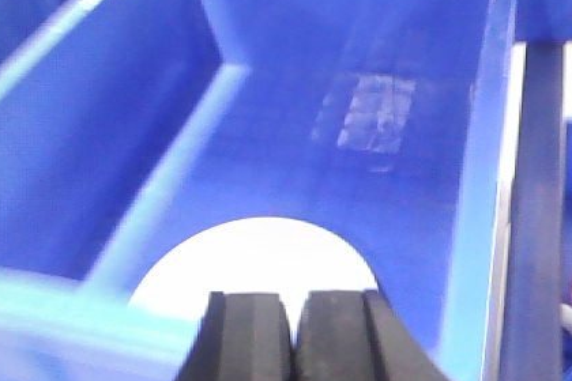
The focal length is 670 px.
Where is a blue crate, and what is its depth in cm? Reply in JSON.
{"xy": [305, 85], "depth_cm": 76.0}
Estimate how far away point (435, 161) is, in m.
0.638
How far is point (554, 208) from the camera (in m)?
0.548
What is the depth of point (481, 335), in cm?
30.0
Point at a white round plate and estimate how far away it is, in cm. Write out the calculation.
Position in the image: (249, 257)
Endpoints: (156, 261), (375, 281)
Size in the image = √((375 − 156)² + (281 − 261)²) = 220 px
Actual size ≈ 17.6 cm
Depth = focal length × actual size ÷ size in the image = 670 × 17.6 ÷ 220 = 53.6 cm
